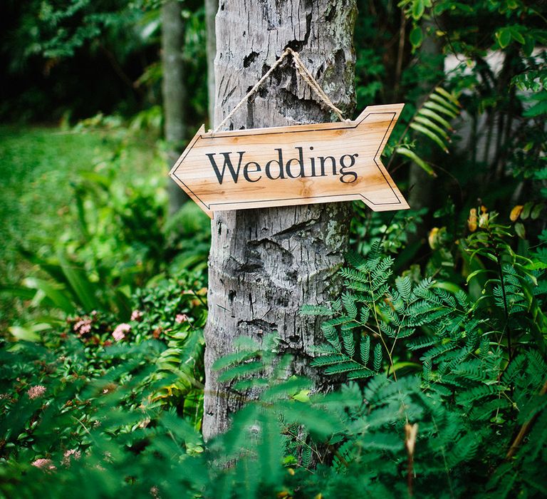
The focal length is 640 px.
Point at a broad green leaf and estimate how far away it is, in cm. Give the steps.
Position in the image: (80, 284)
Opposite edges: (59, 252), (95, 309)
Apparent span = sqrt((95 - 59)^2 + (309 - 252)^2) = 67 px
Physical span: about 18.5 cm
Distance = focal length * physical span / apparent span = 640 * 18.5 / 67 = 176.7 cm
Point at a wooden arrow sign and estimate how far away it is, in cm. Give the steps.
Position in the image: (291, 164)
Opposite edges: (172, 175), (379, 157)
Apparent span = sqrt((379 - 172)^2 + (175 - 157)^2) = 208 px
Physical span: about 32.2 cm
Distance = focal length * physical span / apparent span = 640 * 32.2 / 208 = 99.1 cm
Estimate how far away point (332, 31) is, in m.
0.983
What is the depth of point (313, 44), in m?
0.977
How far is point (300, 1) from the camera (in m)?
0.958
